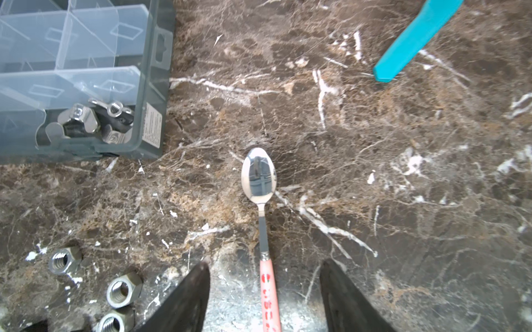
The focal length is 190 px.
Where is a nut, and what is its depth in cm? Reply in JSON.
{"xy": [124, 288], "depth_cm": 17.8}
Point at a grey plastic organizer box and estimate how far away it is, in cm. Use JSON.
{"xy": [80, 50], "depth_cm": 18.8}
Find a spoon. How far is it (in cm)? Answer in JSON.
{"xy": [259, 175], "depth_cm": 17.3}
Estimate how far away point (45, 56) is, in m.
0.22
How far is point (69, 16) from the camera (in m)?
0.18
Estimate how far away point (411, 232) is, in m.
0.18
